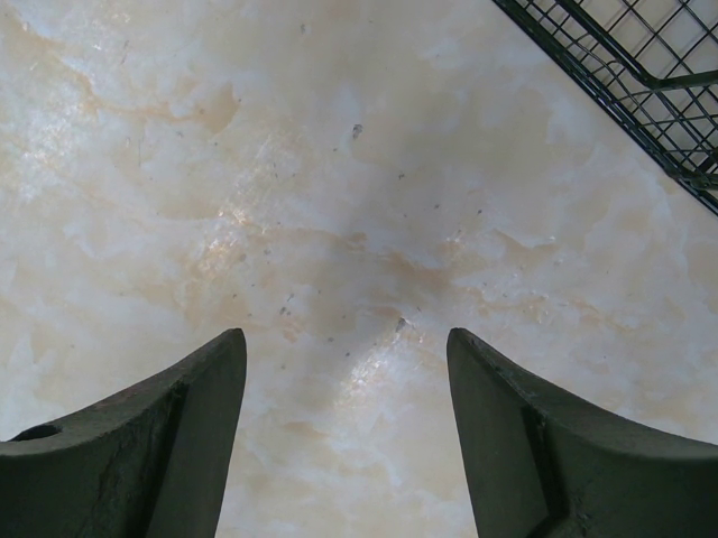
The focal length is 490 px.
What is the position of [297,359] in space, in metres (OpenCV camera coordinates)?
(-0.028, 0.041, 0.221)

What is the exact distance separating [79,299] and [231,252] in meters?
0.07

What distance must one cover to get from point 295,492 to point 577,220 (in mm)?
182

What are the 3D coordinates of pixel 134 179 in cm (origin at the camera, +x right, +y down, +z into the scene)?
(-9.5, -3.8, 20.5)

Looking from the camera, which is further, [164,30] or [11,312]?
[11,312]

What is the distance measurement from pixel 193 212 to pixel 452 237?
0.11 m

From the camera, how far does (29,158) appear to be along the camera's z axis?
20.5 cm

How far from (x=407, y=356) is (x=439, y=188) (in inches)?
2.99

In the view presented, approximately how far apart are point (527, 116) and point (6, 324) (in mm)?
248

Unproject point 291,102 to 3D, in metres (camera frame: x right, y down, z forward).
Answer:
(-0.027, -0.067, 0.196)

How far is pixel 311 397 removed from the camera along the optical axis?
22.5 cm

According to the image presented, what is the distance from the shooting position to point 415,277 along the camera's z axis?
0.21m

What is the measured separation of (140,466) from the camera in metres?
0.07

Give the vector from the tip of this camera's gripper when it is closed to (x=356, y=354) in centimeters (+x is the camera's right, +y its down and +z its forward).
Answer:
(0.3, 1.7, 7.1)

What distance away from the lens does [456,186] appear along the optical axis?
0.660 feet

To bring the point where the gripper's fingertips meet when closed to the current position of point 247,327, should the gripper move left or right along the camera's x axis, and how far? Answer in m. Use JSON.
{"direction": "left", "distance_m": 0.046}

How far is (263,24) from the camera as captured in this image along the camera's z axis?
0.622 ft

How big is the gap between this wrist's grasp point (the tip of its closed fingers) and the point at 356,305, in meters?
0.07

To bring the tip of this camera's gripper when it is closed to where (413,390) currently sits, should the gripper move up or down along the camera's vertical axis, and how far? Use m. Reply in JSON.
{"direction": "down", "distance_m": 0.034}

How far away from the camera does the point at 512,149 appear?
19.7cm

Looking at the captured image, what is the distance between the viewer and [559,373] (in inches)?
8.60

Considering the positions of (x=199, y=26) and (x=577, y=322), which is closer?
(x=199, y=26)

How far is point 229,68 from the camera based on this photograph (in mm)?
194

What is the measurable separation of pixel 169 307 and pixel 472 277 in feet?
0.44
